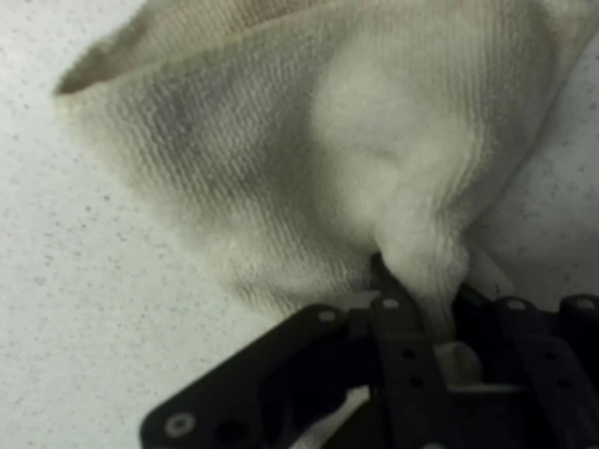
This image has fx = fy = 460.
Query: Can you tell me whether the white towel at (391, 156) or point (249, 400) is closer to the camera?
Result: Point (249, 400) is nearer.
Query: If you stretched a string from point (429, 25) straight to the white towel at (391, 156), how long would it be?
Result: Somewhere around 39 millimetres.
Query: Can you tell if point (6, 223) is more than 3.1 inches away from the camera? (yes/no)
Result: yes
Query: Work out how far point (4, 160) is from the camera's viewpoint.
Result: It's roughly 178 millimetres from the lens.
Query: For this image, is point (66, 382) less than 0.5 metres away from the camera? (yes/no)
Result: yes
